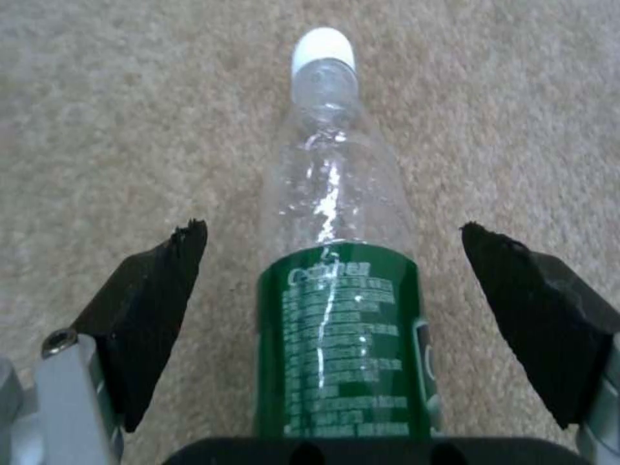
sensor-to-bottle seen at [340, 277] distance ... 8.8 centimeters
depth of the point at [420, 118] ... 18.2 centimeters
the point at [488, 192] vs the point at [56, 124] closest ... The point at [56, 124]
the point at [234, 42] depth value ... 17.7 centimeters
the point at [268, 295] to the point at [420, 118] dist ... 13.2 centimeters
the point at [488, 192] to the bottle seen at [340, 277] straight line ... 12.7 centimeters
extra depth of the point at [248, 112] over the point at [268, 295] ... 6.8 centimeters
